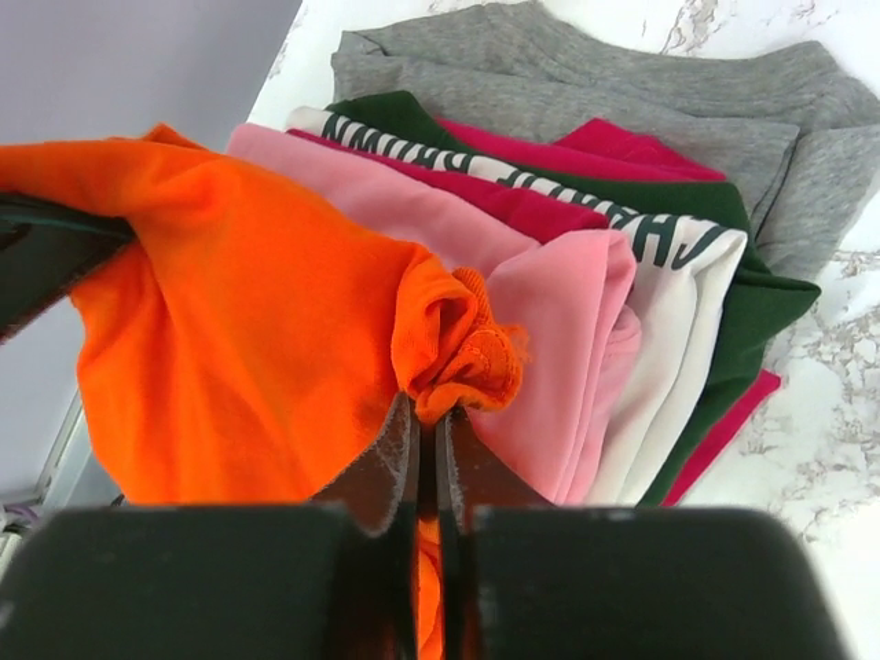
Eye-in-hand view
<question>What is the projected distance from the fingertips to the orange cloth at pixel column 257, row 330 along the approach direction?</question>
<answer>around 39 millimeters</answer>
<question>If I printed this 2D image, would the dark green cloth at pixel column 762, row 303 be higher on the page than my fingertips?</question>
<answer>yes</answer>
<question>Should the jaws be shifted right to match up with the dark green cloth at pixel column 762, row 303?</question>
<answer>yes</answer>
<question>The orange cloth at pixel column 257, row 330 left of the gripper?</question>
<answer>yes</answer>
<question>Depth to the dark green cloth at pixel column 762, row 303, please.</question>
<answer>around 187 millimeters</answer>
